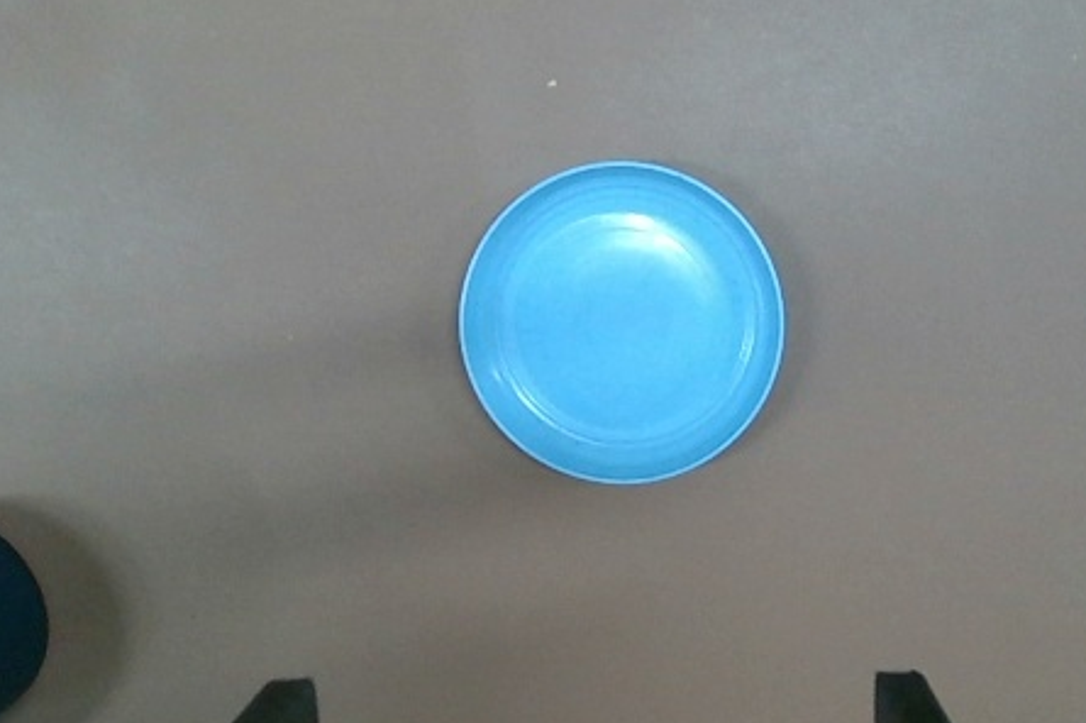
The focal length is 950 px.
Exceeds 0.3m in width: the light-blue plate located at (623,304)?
No.
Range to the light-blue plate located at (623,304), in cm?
Estimated at 58.4cm.
